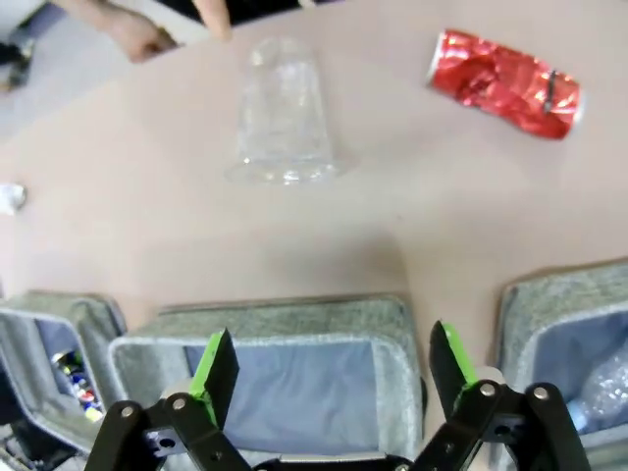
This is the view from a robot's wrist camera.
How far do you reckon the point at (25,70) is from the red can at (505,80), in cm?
approx 267.9cm
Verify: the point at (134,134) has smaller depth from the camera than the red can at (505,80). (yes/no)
no
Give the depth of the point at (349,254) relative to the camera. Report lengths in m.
It's about 0.316m away.
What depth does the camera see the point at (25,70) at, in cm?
160.9cm, roughly.
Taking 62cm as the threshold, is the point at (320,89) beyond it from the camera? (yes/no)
no
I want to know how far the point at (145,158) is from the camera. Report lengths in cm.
The camera is 36.1cm from the point at (145,158).
